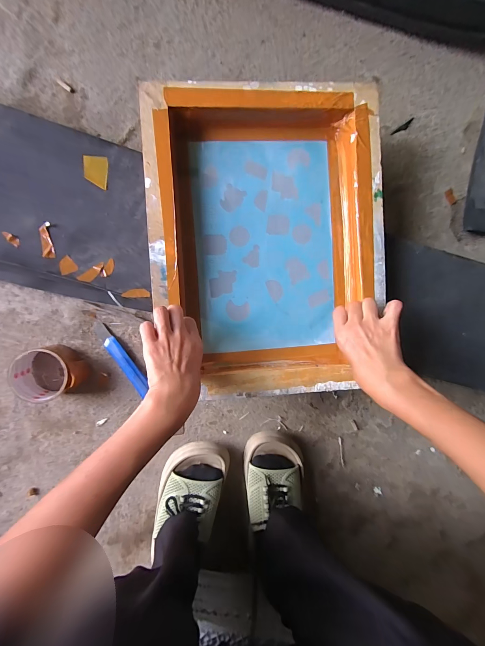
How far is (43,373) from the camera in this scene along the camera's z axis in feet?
1.51

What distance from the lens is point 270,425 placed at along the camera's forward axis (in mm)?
498

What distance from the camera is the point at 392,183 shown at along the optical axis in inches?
19.61

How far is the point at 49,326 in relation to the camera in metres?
0.45

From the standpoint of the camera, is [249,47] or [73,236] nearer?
[73,236]

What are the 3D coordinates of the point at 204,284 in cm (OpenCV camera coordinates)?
(-5.7, -5.7, 40.4)

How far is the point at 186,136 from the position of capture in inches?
15.16

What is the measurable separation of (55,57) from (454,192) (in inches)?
27.57

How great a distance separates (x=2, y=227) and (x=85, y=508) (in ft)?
1.21

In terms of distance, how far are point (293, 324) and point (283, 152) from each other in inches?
9.96

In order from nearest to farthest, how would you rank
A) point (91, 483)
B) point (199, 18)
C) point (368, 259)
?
point (91, 483) < point (368, 259) < point (199, 18)

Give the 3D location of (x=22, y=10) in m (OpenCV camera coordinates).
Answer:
(-0.337, -0.478, 0.420)

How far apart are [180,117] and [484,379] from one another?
1.992ft

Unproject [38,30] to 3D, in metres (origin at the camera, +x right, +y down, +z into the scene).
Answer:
(-0.315, -0.452, 0.424)

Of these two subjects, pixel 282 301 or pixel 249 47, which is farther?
pixel 249 47

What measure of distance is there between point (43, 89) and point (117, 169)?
21.0 cm

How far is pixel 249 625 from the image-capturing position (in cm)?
41.0

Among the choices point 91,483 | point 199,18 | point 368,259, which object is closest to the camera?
point 91,483

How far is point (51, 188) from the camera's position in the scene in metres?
0.38

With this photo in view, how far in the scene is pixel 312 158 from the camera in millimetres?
406

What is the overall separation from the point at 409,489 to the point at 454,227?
19.83 inches

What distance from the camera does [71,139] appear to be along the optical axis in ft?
1.25

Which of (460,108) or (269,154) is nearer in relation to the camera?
(269,154)
